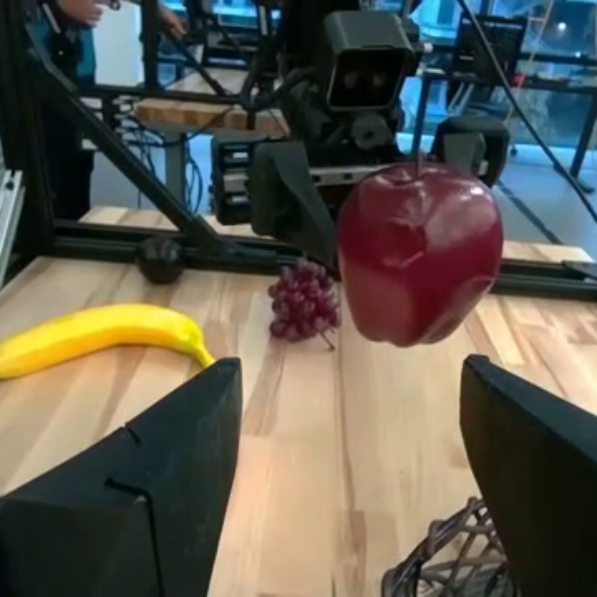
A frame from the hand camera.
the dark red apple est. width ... 0.074m
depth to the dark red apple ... 0.234m
